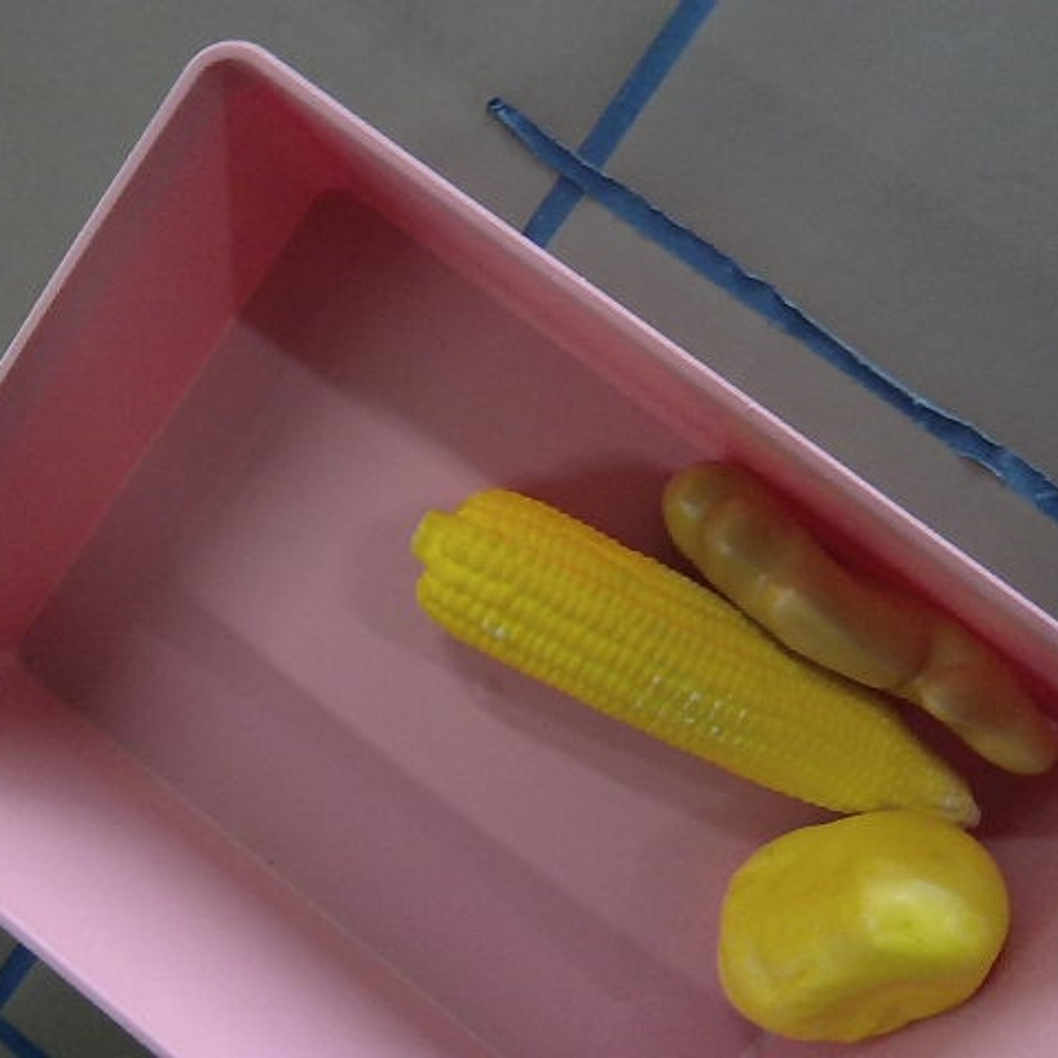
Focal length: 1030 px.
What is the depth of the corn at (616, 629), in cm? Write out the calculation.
True size ~ 19.0 cm
Edges: (417, 530), (977, 810)
Size in the image = sqrt((977 - 417)**2 + (810 - 530)**2) = 626 px
Depth = focal length * true size / size in the image = 1030 * 19.0 / 626 = 31.3 cm
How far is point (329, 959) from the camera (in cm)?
36.6
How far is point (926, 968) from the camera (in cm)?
27.9
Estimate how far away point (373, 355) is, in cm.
35.8
